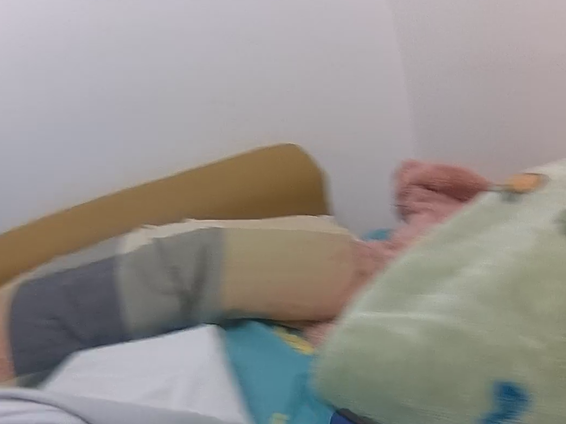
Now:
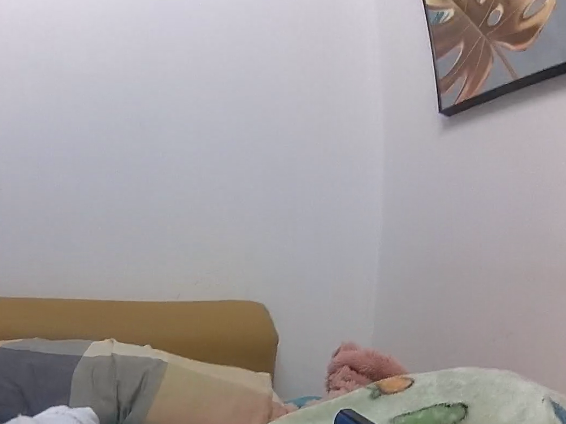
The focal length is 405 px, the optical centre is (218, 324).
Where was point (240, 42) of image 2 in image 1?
out of view
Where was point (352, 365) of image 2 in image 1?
[425, 183]
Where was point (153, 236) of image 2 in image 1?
[152, 105]
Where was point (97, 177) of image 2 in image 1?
[68, 67]
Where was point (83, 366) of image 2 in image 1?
[126, 265]
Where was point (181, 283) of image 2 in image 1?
[199, 145]
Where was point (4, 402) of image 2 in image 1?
[46, 343]
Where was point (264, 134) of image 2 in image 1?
out of view
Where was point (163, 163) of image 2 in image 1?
[136, 28]
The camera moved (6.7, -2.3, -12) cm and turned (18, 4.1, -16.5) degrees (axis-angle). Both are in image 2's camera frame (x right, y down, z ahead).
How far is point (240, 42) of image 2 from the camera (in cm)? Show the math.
In image 1: out of view, so can't triangulate
Estimated depth ≈ 98.9 cm
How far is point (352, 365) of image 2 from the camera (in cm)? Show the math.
In image 1: (425, 183)
Lens distortion: too large to triangulate
Estimated depth ≈ 75.2 cm
